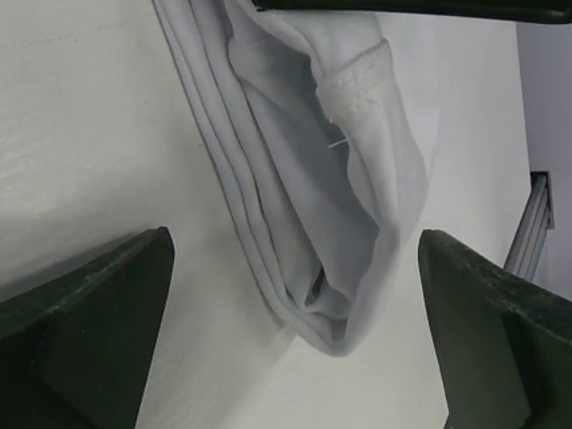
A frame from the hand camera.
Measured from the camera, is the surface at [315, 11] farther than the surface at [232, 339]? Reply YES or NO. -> NO
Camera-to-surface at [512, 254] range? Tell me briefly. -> Maybe 581 mm.
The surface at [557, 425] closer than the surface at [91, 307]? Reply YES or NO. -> YES
